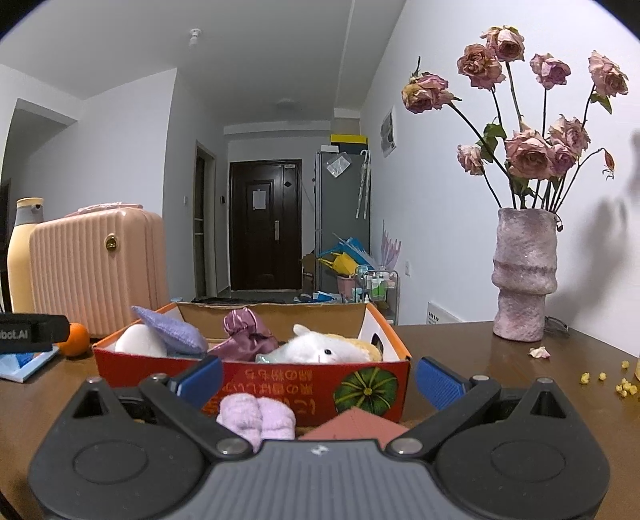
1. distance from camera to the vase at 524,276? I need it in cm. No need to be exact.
43cm
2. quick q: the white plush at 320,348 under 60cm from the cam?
Yes
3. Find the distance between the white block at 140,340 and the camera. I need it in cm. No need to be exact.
29cm
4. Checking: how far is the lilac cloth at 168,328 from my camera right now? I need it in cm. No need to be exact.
30cm
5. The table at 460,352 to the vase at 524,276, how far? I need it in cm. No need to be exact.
18cm
